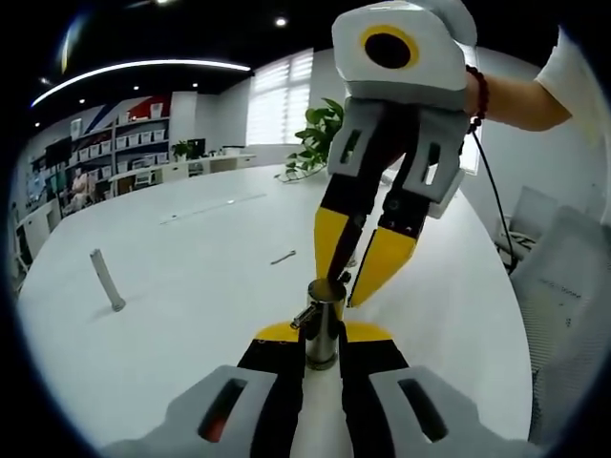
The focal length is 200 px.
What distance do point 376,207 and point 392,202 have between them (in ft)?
1.32

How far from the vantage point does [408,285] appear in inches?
7.96

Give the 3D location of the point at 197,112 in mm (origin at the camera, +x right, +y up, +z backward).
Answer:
(-3110, 3069, -3741)

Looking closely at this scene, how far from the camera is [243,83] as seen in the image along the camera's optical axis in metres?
3.41

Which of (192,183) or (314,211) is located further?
(192,183)

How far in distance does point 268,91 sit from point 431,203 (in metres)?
4.19

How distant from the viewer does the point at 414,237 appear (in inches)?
3.49

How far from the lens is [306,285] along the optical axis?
0.641 ft

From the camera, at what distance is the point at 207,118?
13.201 ft

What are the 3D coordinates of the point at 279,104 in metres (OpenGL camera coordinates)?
(-0.722, 2.302, -3.038)

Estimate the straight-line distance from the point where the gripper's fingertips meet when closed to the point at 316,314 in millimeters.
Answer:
27

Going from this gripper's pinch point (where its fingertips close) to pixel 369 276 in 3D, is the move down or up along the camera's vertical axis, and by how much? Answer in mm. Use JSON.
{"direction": "up", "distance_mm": 37}

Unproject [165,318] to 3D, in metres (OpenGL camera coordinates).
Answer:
(-0.134, -0.074, -0.126)

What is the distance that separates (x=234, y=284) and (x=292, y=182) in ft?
1.84

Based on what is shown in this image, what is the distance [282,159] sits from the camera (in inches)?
129.09

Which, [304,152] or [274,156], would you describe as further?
[274,156]

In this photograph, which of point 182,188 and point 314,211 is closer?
point 314,211

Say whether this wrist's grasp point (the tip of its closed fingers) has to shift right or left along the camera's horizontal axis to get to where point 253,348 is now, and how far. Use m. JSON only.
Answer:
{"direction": "left", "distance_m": 0.032}

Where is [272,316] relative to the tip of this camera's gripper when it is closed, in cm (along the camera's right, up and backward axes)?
(-4.2, -1.1, -3.9)

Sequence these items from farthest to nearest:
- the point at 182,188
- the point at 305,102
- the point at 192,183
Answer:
the point at 305,102, the point at 192,183, the point at 182,188

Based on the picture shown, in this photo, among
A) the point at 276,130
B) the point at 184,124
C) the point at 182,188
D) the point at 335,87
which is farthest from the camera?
the point at 184,124

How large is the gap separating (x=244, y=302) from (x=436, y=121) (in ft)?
0.66

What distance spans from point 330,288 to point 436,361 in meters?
0.11

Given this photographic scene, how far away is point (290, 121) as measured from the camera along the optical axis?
3006 millimetres

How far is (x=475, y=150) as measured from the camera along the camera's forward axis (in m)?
1.61

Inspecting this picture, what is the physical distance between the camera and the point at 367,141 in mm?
108

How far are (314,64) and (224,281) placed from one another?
3.47m
